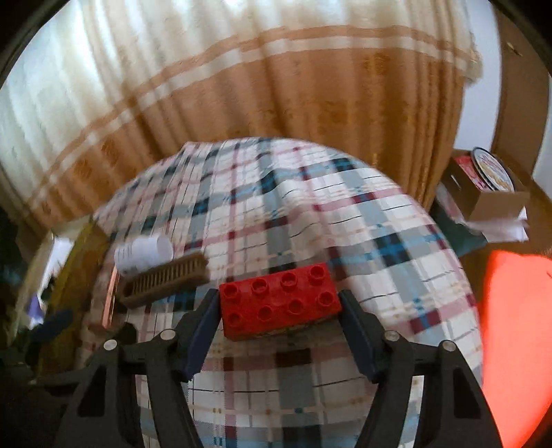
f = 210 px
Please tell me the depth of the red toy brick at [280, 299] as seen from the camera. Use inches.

4.1

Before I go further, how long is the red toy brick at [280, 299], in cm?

6.0

